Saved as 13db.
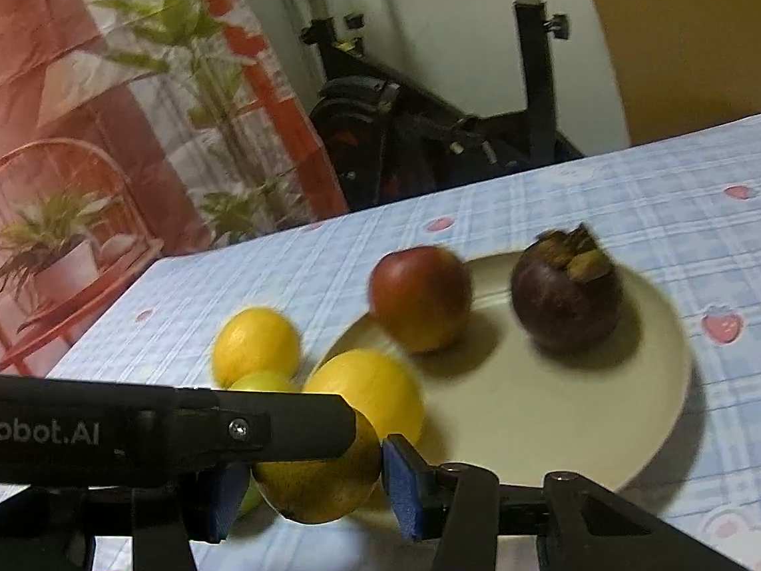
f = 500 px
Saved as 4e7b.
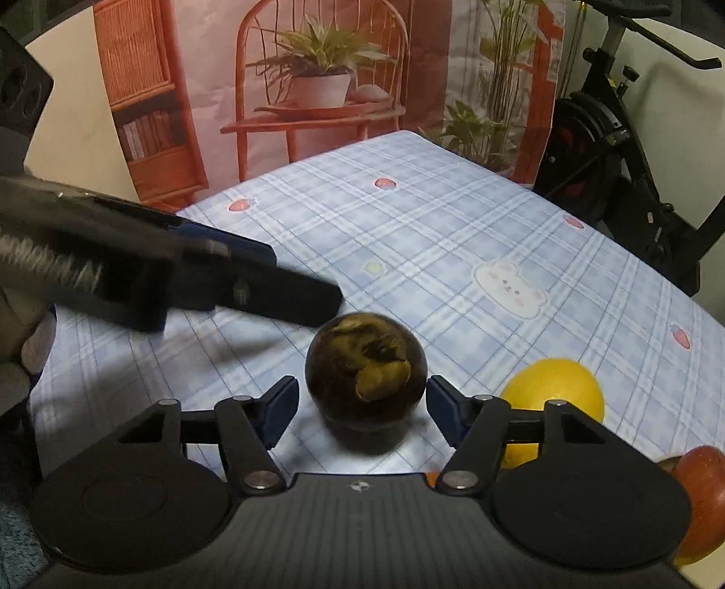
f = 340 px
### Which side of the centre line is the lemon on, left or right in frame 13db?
left

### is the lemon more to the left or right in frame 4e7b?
right

